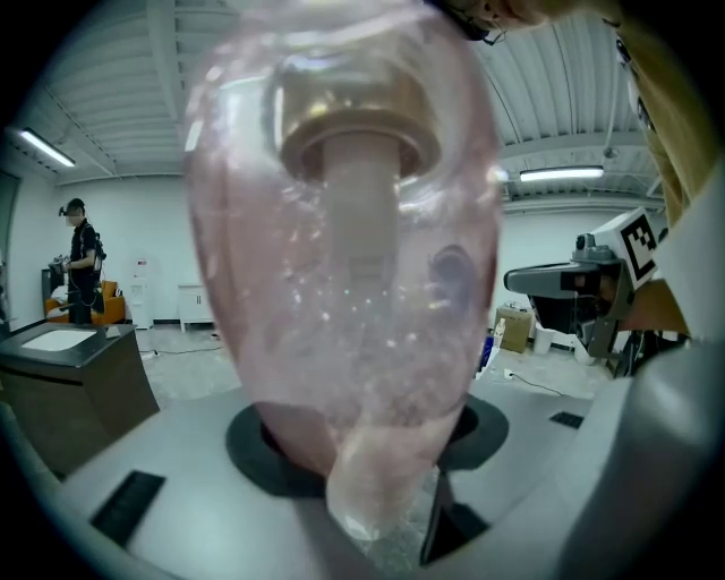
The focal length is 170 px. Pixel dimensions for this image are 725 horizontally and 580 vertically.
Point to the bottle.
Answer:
(351,283)

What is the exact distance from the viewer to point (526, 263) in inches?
100.66

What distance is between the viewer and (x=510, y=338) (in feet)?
7.26

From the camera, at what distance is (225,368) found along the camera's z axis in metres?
1.37
